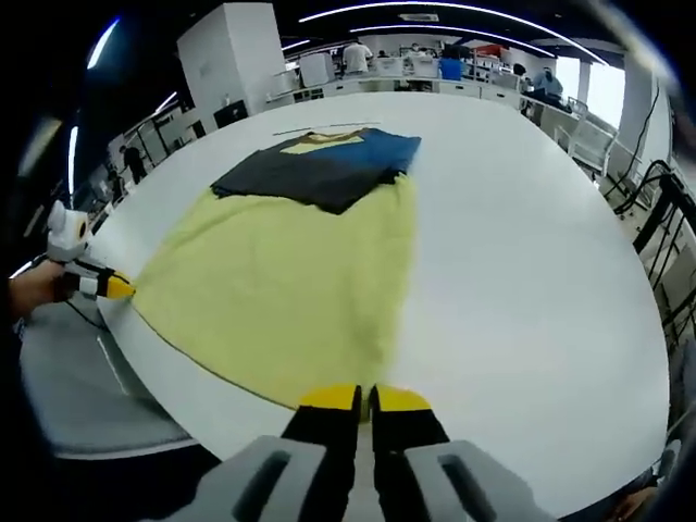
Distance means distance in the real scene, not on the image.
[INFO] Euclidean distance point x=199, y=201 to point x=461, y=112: 665 millimeters
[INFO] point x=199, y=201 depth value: 308 millimeters
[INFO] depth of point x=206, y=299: 173 millimeters
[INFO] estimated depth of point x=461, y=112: 467 millimeters
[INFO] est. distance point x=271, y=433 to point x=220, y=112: 3100 millimeters
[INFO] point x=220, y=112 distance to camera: 1794 millimeters
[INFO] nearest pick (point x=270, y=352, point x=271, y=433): Point x=271, y=433
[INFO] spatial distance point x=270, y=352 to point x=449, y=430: 119 millimeters
